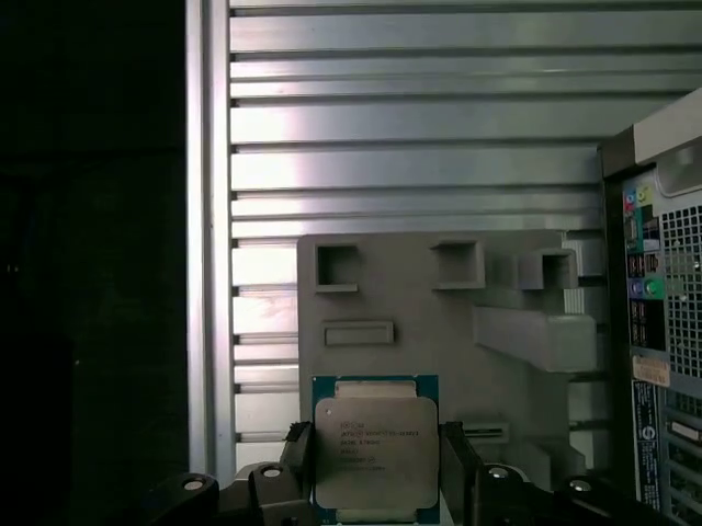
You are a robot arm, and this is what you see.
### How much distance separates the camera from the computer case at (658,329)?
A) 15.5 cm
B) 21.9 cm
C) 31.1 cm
C)

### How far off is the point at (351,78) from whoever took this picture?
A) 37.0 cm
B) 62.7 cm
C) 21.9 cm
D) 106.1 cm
A)

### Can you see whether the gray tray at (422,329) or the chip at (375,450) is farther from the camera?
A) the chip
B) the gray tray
B)

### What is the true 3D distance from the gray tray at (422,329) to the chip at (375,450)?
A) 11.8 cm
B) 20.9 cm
B)

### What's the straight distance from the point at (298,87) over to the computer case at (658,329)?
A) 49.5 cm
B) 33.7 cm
B)

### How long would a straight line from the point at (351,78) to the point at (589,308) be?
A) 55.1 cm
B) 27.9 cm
B)

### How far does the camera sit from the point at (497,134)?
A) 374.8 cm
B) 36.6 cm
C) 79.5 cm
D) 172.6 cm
B)

